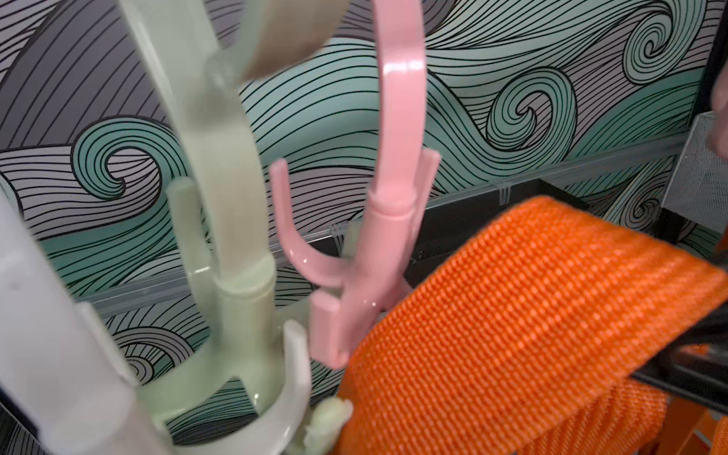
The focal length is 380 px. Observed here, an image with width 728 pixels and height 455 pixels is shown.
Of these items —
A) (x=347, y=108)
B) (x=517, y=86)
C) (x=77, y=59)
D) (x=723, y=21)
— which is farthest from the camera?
(x=723, y=21)

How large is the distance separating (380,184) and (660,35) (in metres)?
0.783

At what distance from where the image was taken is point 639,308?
71 millimetres

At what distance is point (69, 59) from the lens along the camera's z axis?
442 mm

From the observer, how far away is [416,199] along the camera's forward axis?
86 millimetres

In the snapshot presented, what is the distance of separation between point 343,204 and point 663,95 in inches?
22.54

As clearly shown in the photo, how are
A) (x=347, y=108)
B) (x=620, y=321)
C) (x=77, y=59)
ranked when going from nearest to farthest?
(x=620, y=321) → (x=77, y=59) → (x=347, y=108)

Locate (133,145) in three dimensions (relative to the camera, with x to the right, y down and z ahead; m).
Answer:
(-0.301, -0.098, 0.493)

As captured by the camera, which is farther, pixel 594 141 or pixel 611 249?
pixel 594 141

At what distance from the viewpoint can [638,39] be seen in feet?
2.146

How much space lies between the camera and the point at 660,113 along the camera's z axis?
2.368 ft

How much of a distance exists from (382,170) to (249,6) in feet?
0.125

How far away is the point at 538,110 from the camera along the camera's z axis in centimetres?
65.1

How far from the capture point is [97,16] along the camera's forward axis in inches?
17.22

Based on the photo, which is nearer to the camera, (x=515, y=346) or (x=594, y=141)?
(x=515, y=346)

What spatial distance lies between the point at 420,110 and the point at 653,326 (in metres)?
0.057

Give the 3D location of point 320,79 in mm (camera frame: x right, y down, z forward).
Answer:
(-62, -183, 539)

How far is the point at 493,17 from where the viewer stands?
0.578 metres

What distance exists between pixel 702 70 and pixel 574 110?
0.240 m

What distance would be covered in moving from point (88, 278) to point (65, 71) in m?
0.260

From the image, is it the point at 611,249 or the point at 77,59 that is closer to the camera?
the point at 611,249

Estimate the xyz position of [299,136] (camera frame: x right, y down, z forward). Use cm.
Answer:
(-9.4, -11.8, 55.6)

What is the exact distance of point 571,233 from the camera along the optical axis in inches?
3.28
